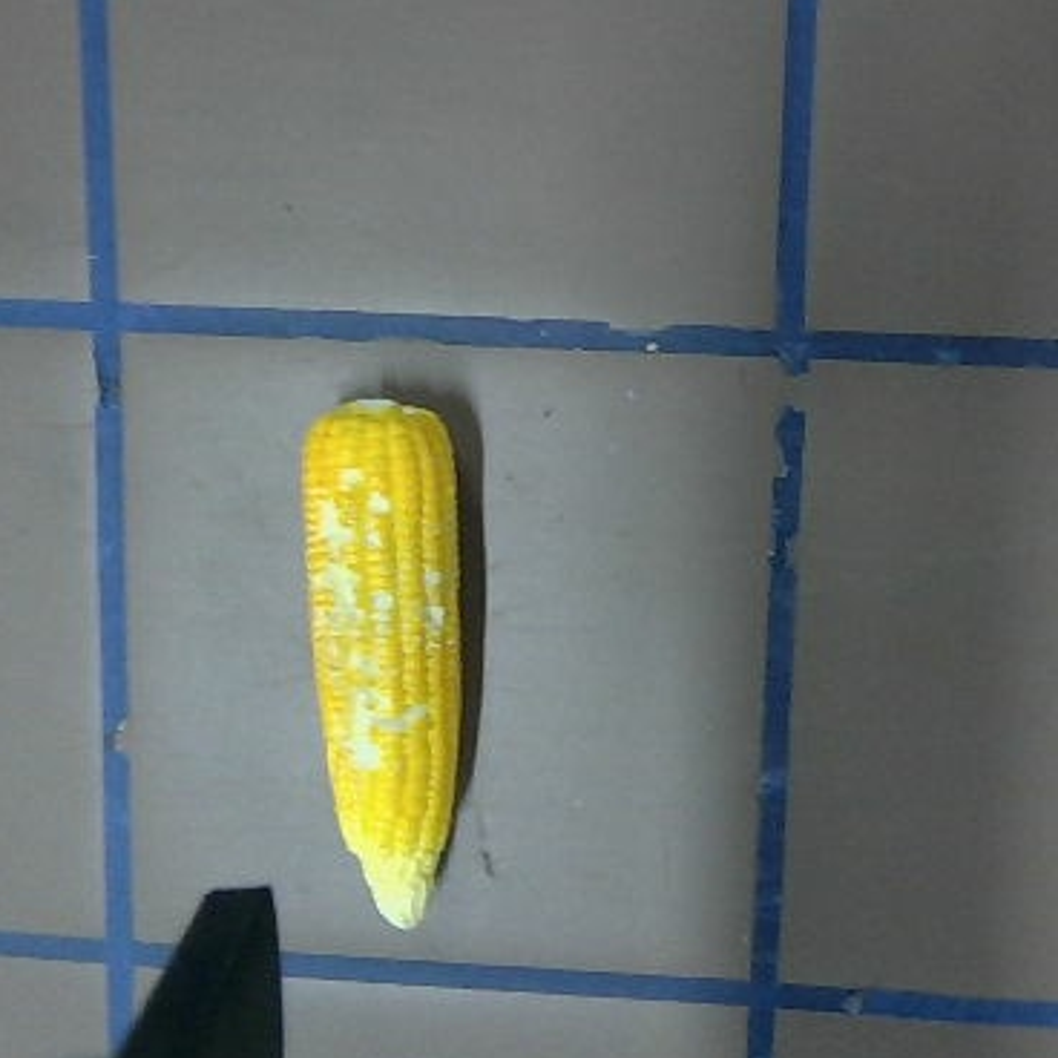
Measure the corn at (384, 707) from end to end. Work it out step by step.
True span ≈ 18.9 cm
Edges: (377, 400), (389, 920)
Span in pixels = √((389 − 377)² + (920 − 400)²) = 520 px
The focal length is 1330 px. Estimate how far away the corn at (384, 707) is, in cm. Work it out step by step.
Distance = focal length × true span / span in pixels = 1330 × 18.9 / 520 = 48.3 cm
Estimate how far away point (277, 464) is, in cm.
48.6
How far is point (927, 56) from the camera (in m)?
0.446
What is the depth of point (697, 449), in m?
0.471
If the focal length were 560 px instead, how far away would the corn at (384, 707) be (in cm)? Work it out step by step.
Distance = focal length × true span / span in pixels = 560 × 18.9 / 520 = 20.4 cm
